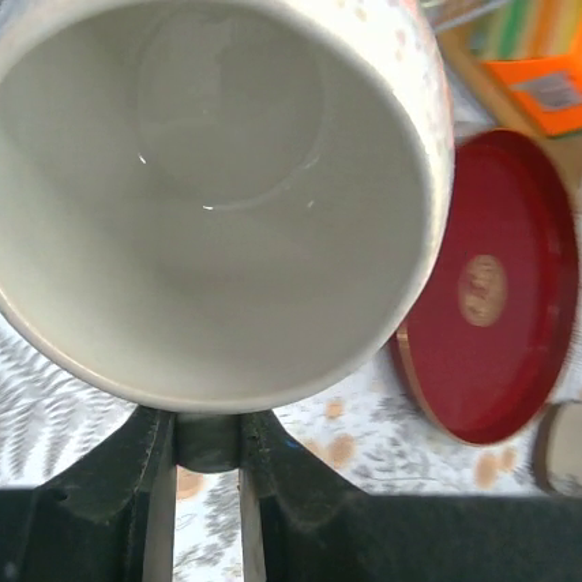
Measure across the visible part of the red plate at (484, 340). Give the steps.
True size ≈ 29.2 cm
Opposite edges: (452, 433), (544, 155)
Apparent size = sqrt((544 - 452)^2 + (433 - 155)^2) = 293 px
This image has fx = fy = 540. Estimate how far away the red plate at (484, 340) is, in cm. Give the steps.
Distance from the camera = focal length * true size / apparent size = 540 * 29.2 / 293 = 53.8 cm
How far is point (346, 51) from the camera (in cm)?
6.7
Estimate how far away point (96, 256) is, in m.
0.117
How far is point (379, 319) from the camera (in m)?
0.093
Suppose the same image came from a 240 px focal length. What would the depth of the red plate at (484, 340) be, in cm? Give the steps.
Distance from the camera = focal length * true size / apparent size = 240 * 29.2 / 293 = 23.9 cm
